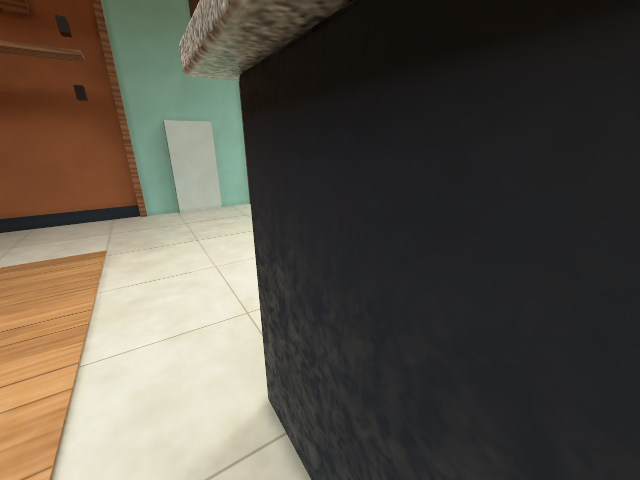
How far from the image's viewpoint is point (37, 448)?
69.8 cm

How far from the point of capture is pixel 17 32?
2213mm

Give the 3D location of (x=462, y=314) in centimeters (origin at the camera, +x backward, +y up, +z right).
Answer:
(-22.8, -6.1, 11.6)

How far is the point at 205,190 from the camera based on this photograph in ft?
10.30

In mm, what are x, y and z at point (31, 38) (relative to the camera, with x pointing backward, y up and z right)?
(-2260, 1629, -2333)

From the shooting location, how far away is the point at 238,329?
115.8cm

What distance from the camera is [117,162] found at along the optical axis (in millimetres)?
2772

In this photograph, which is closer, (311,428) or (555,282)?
(555,282)

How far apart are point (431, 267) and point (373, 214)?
0.08 meters

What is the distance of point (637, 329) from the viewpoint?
0.472 ft

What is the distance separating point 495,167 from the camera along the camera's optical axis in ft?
0.61

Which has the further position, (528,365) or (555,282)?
(528,365)

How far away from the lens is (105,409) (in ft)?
2.67

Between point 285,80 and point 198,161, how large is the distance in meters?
2.98

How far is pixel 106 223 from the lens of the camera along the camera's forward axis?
8.947 ft

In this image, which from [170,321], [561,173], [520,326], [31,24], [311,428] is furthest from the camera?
[31,24]

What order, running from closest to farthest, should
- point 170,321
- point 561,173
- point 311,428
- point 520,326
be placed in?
point 561,173, point 520,326, point 311,428, point 170,321

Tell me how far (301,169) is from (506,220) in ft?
0.93

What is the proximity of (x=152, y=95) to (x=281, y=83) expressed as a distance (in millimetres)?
3049

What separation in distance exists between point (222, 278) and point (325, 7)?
149.6cm

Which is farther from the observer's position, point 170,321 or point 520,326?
point 170,321

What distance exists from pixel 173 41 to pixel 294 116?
3210 mm

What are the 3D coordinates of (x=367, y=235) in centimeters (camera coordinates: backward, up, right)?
(-31.1, 0.5, 5.3)
